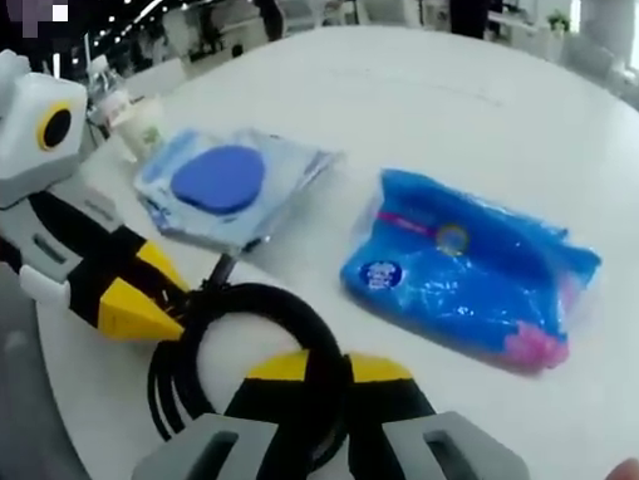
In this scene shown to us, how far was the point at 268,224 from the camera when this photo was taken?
0.162 metres

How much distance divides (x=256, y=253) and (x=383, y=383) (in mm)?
119

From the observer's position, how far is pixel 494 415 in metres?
0.087

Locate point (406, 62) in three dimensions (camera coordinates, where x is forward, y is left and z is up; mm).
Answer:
(392, -157, 327)

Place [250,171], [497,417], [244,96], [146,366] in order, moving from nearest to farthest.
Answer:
1. [497,417]
2. [146,366]
3. [250,171]
4. [244,96]

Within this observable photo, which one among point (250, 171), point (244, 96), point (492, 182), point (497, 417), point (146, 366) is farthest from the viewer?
point (244, 96)

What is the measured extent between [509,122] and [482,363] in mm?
274

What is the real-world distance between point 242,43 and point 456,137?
477.4 cm

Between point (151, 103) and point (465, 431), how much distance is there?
0.368m

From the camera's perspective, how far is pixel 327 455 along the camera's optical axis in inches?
3.56

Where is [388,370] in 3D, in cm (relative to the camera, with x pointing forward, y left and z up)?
(9.0, -2.6, -4.9)

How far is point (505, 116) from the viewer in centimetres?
24.0

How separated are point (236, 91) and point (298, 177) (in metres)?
0.336

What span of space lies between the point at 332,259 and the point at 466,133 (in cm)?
19.2

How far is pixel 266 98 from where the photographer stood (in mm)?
349

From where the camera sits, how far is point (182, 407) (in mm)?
111

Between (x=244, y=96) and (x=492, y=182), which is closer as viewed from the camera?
(x=492, y=182)

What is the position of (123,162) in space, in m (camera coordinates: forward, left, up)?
(0.338, 0.322, 0.125)

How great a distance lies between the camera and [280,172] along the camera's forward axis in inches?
8.19

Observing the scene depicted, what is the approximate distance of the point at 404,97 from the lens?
287mm

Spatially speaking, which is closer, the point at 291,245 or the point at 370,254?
the point at 370,254

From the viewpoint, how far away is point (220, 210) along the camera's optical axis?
0.197 m

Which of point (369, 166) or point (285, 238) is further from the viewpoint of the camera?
point (369, 166)
